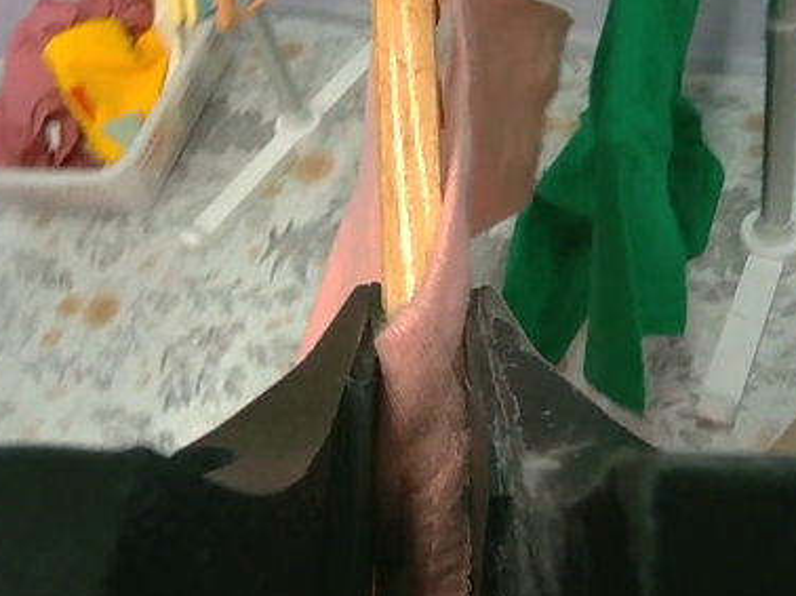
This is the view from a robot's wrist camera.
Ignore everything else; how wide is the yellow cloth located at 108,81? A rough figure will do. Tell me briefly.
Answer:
5 inches wide.
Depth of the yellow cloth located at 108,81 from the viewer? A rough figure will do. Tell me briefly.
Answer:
I'd estimate 35 inches.
